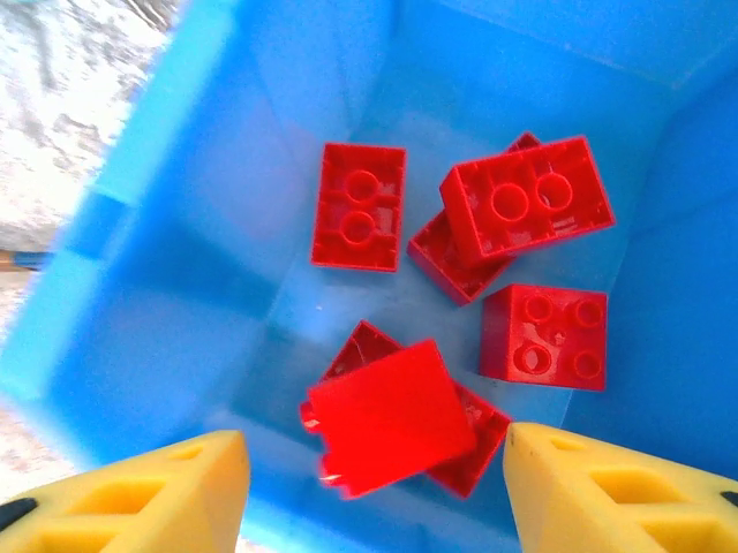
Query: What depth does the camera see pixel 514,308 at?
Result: 146 mm
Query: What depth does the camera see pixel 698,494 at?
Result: 62 mm
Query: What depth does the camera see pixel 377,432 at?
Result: 123 mm
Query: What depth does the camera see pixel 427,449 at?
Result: 122 mm
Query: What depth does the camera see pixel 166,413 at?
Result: 127 mm
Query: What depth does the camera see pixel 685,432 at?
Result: 111 mm
